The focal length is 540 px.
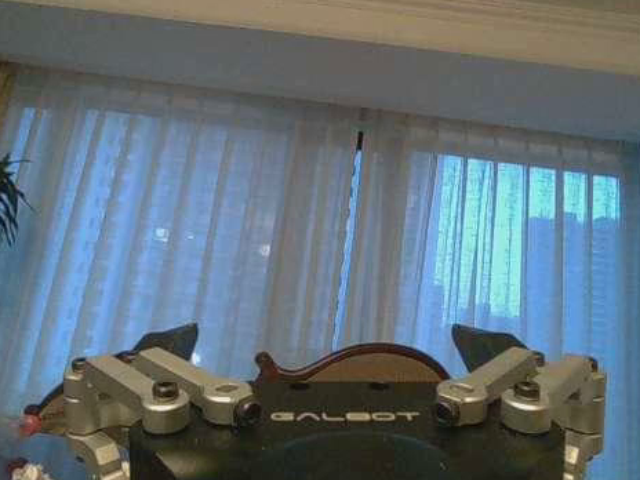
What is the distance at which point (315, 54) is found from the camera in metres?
2.327

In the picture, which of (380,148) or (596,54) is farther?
(380,148)

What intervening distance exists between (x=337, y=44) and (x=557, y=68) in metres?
0.900

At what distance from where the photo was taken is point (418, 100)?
264.0 cm

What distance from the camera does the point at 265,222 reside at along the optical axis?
2.929 m

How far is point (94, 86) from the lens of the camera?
3055 mm

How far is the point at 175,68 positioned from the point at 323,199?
1.030 meters

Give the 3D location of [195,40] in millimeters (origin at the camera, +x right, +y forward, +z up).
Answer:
(-557, 2340, 891)

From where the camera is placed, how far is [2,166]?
2.340m

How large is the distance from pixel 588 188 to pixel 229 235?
1.986m

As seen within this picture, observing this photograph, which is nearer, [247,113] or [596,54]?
[596,54]

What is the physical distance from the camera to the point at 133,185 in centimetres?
295.2

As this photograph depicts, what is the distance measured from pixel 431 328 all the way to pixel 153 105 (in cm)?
197.9

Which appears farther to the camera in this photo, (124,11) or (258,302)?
(258,302)

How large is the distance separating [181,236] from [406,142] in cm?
135.3

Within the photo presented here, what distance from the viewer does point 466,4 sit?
2150 millimetres

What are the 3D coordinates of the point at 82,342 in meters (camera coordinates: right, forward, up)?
(-1.243, 2.793, -0.536)

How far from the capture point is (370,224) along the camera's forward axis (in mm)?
2953

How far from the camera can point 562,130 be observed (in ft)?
9.039

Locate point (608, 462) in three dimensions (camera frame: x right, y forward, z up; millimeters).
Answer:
(1397, 2704, -1076)

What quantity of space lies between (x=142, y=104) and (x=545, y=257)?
2.395 m
